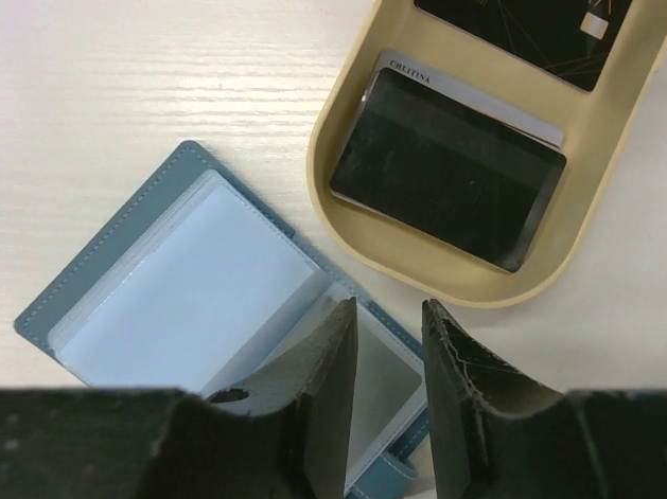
Prompt: If the wallet at (197, 286) started tipping sideways toward the card at (556, 32), which side of the wallet at (197, 286), left or right as the camera sees it, would need a brace?
Response: Right.

Prompt: If a sideways scanning beam hits the card at (556, 32) after the wallet at (197, 286), is it travelling toward the left or right?
Response: Right.

